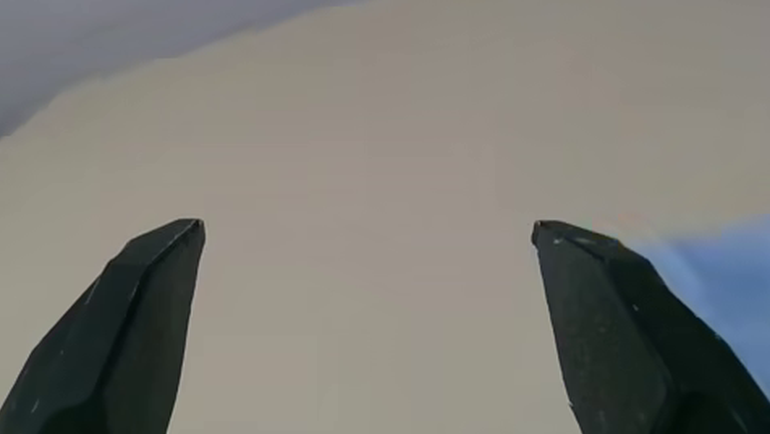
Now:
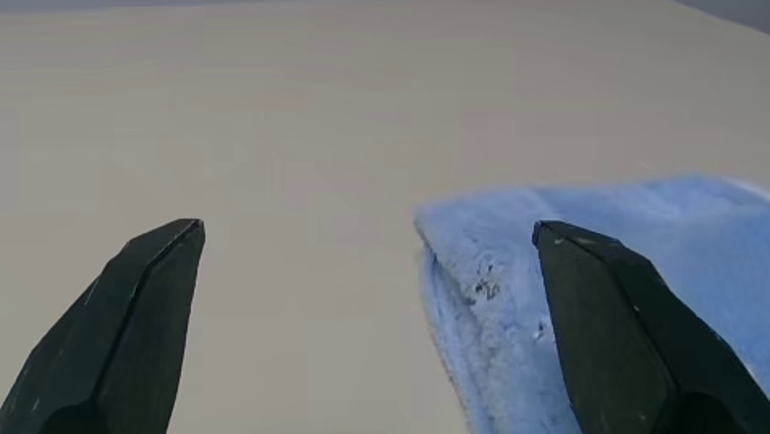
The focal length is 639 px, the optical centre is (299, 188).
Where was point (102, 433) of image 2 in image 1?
on the gripper
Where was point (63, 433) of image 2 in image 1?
on the gripper
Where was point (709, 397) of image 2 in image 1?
on the gripper
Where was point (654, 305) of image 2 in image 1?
on the gripper
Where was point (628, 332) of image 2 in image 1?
on the gripper
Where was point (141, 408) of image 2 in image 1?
on the gripper
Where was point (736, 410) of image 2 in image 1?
on the gripper
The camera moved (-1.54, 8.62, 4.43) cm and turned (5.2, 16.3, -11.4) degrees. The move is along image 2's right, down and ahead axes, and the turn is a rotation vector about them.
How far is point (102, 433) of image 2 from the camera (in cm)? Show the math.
Match in image 1: it moves with the camera, so can't triangulate
Depth by eye ≈ 7.7 cm
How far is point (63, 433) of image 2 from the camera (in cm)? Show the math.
Match in image 1: it moves with the camera, so can't triangulate
Depth by eye ≈ 7.3 cm
